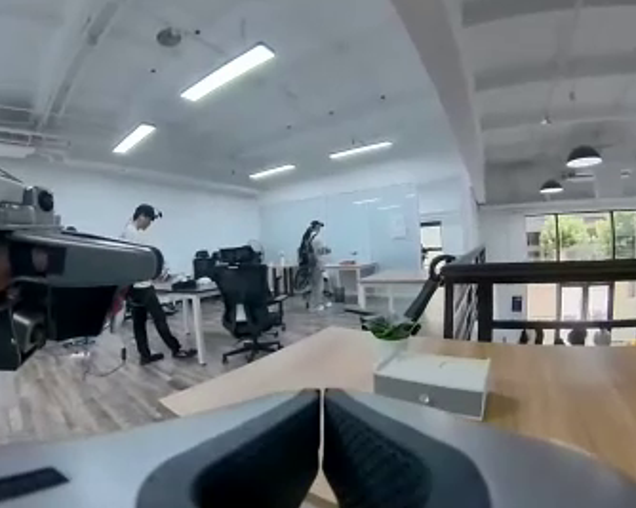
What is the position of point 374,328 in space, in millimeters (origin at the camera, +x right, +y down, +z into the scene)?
(166, 221, 831)

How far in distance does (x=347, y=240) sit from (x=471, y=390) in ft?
17.844

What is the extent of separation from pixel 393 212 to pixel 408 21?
15.250 ft

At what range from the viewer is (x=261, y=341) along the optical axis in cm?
307.5

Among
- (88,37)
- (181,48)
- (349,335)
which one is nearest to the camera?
(349,335)

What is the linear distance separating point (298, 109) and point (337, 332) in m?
4.653

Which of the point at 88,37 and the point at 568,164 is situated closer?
the point at 88,37

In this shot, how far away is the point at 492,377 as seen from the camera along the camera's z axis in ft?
2.186

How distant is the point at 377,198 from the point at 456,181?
5.330 feet

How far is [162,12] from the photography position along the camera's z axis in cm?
232.1

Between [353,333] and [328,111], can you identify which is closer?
[353,333]

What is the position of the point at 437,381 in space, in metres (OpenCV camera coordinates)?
(0.252, 0.273, 0.559)

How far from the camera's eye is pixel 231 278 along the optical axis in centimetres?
257.1

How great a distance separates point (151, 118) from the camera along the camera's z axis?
4.392m

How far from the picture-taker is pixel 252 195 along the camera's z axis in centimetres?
666.3

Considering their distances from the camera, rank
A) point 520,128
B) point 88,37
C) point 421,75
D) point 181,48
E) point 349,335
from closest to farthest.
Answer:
point 349,335
point 88,37
point 181,48
point 421,75
point 520,128

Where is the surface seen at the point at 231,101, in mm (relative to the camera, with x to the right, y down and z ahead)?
(-1455, -2546, 4357)

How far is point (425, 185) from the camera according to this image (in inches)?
218.36

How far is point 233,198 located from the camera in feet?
21.395

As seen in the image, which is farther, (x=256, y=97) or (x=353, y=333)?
(x=256, y=97)

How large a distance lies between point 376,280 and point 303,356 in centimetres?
224.7

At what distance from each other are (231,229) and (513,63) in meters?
6.175

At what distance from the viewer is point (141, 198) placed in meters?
5.172
